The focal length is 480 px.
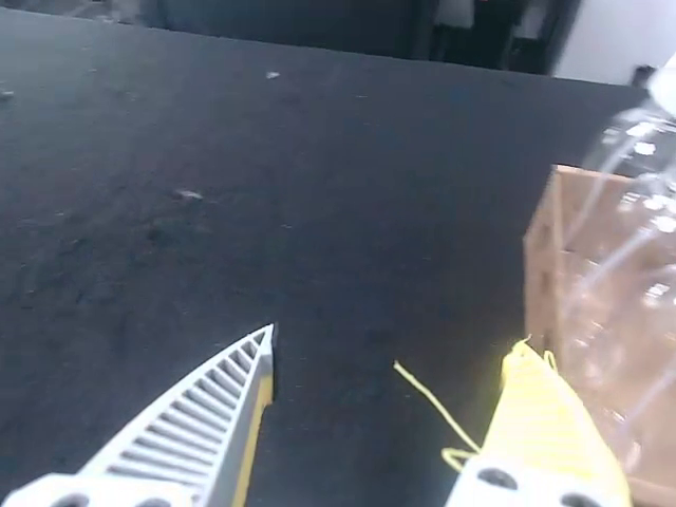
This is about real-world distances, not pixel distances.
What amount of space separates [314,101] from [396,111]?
0.196 ft

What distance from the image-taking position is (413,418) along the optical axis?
0.659 ft

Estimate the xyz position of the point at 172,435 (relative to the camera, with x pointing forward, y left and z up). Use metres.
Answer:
(0.090, 0.028, -0.035)

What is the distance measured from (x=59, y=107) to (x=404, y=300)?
27.6 centimetres

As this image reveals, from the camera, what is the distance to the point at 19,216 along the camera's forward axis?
10.60 inches

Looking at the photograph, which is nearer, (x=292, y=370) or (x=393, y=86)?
(x=292, y=370)

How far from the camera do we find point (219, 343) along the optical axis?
0.220 m

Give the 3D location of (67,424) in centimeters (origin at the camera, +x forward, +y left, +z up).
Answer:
(19.5, 10.4, -7.2)

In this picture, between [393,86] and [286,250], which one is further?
[393,86]

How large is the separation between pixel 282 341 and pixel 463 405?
8.3cm

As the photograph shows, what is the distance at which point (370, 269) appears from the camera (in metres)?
0.250

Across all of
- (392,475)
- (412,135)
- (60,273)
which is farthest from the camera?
(412,135)

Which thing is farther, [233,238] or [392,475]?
[233,238]

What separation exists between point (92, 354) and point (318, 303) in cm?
10.5

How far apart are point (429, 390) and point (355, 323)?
45 millimetres

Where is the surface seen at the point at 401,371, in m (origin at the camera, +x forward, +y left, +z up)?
(0.213, -0.034, -0.055)

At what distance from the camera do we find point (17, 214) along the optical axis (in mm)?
270

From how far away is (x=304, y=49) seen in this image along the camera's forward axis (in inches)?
15.64

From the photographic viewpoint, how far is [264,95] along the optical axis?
0.352 meters

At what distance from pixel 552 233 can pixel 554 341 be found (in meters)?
0.055

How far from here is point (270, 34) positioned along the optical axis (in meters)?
0.648

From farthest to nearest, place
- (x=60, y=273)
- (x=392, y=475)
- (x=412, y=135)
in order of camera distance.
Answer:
1. (x=412, y=135)
2. (x=60, y=273)
3. (x=392, y=475)

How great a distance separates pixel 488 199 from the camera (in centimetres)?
28.6
